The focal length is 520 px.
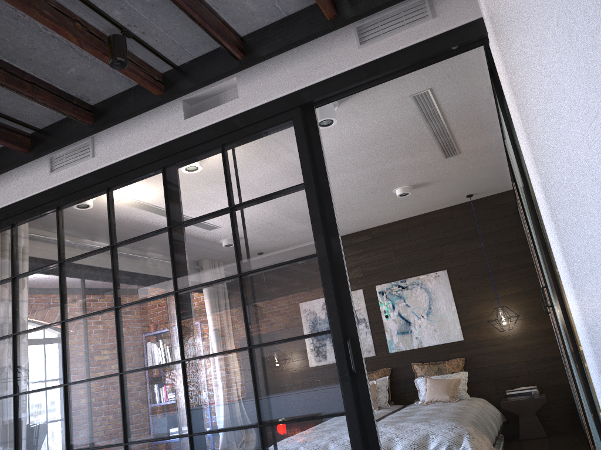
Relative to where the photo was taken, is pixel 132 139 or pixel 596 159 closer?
pixel 596 159

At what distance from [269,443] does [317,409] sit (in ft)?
1.00

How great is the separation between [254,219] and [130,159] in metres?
0.97

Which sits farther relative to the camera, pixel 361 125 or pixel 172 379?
pixel 361 125

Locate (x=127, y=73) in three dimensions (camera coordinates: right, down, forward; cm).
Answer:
(-87, -78, 263)

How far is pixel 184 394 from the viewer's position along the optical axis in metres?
2.72

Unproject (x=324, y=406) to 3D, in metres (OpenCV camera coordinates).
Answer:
(0.11, 0.83, 2.41)

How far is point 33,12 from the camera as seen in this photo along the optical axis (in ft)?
6.99

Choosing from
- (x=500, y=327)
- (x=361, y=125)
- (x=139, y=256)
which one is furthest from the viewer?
(x=500, y=327)

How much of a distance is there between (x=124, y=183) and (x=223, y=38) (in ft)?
3.86

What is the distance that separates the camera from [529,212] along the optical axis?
3.13 metres

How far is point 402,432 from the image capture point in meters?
4.47

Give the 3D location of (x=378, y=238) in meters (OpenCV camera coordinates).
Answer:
(1.03, 0.13, 6.86)

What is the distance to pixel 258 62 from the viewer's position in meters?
2.66

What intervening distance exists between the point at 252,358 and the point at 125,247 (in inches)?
42.4

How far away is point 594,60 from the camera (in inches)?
22.7

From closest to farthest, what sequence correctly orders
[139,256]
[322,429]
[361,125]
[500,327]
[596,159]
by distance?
1. [596,159]
2. [322,429]
3. [139,256]
4. [361,125]
5. [500,327]

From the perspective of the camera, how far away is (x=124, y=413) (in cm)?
287

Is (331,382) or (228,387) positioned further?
(228,387)

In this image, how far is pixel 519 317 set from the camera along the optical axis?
236 inches

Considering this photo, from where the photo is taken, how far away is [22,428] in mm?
3171

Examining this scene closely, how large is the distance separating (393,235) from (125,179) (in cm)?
428

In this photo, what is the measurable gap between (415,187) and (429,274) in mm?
1407
